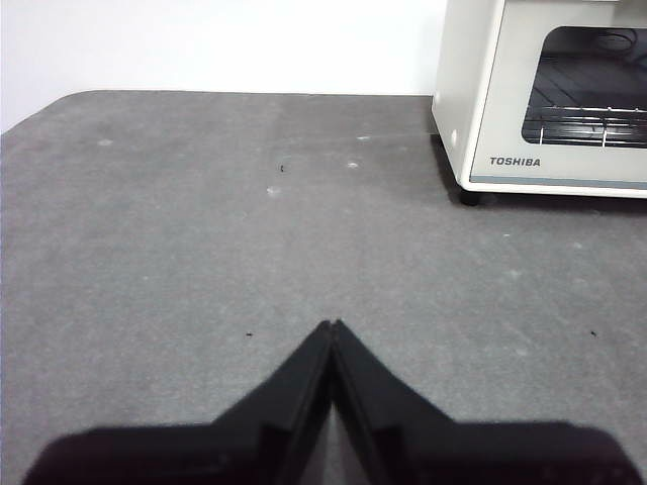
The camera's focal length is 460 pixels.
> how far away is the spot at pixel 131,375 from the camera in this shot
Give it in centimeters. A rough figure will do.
Around 26 cm
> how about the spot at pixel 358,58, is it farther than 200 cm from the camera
No
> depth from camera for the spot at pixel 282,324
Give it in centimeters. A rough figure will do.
Around 29 cm
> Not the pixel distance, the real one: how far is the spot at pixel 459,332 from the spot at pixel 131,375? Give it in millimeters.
Around 194 mm
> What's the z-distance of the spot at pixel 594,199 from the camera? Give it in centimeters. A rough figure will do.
Around 44 cm
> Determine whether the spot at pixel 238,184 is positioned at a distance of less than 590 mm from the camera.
Yes
